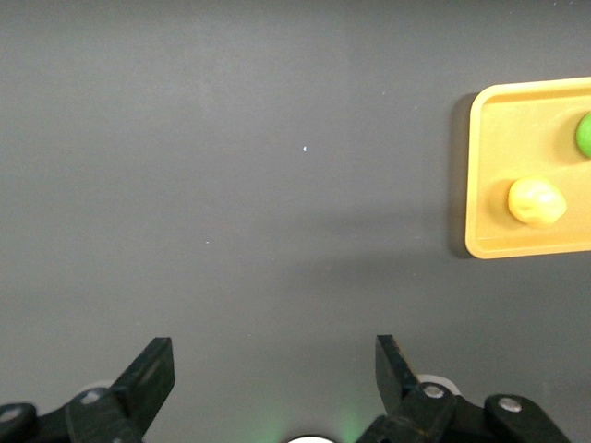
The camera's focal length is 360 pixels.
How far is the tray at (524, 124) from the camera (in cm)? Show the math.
Real span ≈ 26.2 cm
Edges: (528, 83), (528, 255)
Span in pixels = 255 - 83 = 172 px
Depth = focal length * real span / span in pixels = 360 * 26.2 / 172 = 54.8 cm
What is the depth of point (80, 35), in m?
0.507
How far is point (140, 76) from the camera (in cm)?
52.2
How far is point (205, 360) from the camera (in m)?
0.641
